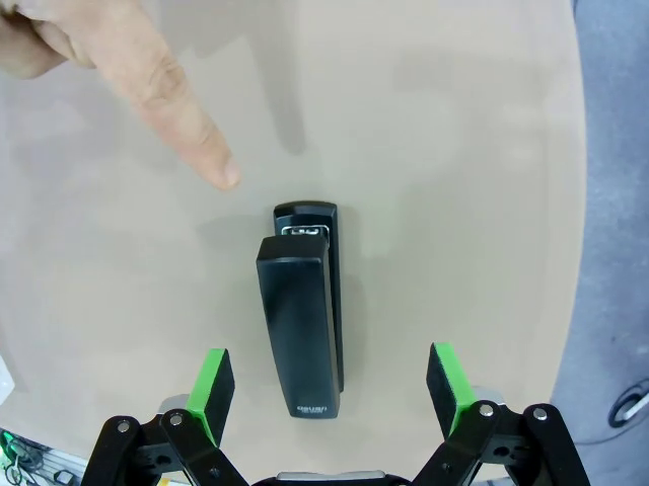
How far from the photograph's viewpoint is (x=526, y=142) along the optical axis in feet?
0.556

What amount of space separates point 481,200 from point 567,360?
1410 millimetres

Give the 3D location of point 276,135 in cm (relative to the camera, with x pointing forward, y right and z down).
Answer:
(18.0, -2.5, -5.8)

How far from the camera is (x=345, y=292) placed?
206mm

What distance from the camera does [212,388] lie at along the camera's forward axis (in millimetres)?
112

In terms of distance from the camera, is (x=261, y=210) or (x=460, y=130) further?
(x=261, y=210)

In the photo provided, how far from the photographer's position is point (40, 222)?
209 millimetres

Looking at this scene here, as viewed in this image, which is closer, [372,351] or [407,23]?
[407,23]

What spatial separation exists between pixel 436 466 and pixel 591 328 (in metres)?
1.474

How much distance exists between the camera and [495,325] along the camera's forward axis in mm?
206

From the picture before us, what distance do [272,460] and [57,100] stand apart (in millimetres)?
307

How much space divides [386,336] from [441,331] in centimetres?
3.3

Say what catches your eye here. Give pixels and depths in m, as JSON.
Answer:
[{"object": "stapler", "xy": [300, 323], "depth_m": 0.158}]

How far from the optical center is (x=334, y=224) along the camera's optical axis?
0.601 feet

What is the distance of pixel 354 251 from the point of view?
19.7cm

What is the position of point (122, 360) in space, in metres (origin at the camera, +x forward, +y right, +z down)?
(0.241, -0.153, 0.084)

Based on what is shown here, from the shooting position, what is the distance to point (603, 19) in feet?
2.521

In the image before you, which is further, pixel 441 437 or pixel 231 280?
pixel 441 437
